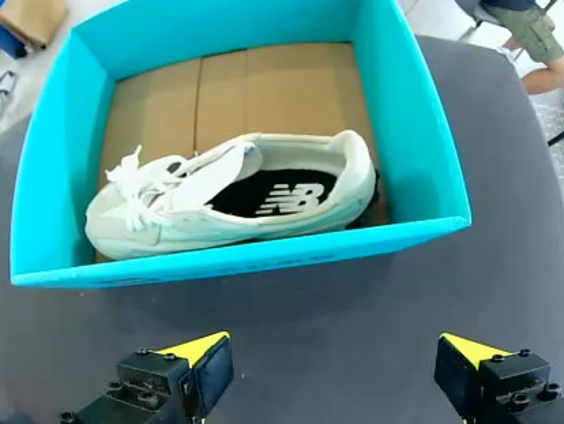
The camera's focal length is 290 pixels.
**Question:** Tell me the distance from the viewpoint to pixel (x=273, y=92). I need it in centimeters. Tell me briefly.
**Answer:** That's 33.3 cm.

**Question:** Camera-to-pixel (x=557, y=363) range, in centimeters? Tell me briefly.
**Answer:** Pixel (x=557, y=363) sits about 22.7 cm away.

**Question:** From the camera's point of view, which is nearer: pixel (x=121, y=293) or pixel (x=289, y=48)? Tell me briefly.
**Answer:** Pixel (x=121, y=293).

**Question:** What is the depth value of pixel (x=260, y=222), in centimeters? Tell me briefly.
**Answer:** It's about 19.8 cm away.

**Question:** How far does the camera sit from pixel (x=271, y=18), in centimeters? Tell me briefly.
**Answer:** 30.1 cm from the camera.

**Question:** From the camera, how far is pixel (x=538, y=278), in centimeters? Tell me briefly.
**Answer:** Pixel (x=538, y=278) sits about 26.3 cm away.

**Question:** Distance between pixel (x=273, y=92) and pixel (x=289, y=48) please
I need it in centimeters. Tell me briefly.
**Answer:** Roughly 7.9 cm.

